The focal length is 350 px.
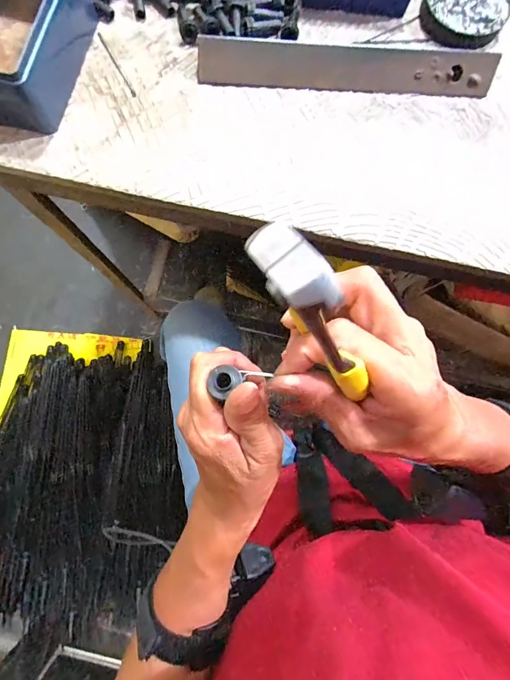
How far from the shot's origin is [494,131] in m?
0.35

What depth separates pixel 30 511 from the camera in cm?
88.9

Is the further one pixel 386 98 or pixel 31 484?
pixel 31 484

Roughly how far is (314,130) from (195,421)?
30.0 cm

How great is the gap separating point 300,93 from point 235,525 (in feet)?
1.26

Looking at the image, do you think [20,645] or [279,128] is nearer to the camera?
[279,128]

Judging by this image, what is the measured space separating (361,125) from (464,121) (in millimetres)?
105

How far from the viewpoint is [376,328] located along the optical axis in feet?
0.57

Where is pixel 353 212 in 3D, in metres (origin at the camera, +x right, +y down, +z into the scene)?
(0.090, -0.118, 0.326)

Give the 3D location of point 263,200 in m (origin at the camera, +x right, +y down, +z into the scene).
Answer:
(0.008, -0.128, 0.321)

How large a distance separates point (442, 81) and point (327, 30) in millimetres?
127

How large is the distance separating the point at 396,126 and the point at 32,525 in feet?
3.62

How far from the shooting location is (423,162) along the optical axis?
342mm

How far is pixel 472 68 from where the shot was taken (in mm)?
340

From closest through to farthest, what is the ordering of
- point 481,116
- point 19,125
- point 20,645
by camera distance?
point 19,125, point 481,116, point 20,645

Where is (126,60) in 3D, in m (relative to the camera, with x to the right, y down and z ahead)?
(-0.128, -0.280, 0.339)

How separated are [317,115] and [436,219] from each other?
0.499 feet

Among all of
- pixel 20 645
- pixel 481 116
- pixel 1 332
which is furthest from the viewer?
pixel 1 332

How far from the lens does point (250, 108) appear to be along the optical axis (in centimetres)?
33.8

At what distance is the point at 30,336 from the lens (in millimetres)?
1039

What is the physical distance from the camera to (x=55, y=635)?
32.83 inches

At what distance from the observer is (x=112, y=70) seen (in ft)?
1.10

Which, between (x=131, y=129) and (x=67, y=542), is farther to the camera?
(x=67, y=542)
